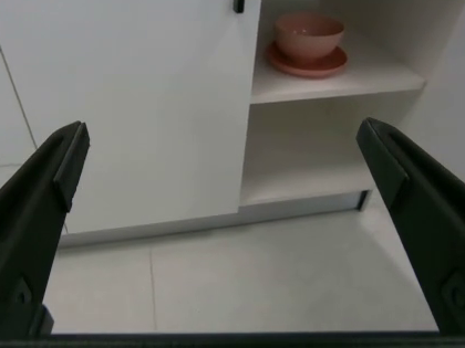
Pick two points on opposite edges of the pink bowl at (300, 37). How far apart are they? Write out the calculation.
Physical size: about 12.6 cm
Opposite edges: (276, 37), (341, 37)
Size in the image = 341 - 276 = 65 px
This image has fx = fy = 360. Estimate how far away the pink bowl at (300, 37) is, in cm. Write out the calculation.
Depth = focal length * physical size / size in the image = 360 * 12.6 / 65 = 69.8 cm
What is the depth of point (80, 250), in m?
0.851
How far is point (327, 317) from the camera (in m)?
0.754
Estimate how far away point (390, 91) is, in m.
0.734
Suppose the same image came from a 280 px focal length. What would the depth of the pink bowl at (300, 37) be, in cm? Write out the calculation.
Depth = focal length * physical size / size in the image = 280 * 12.6 / 65 = 54.3 cm
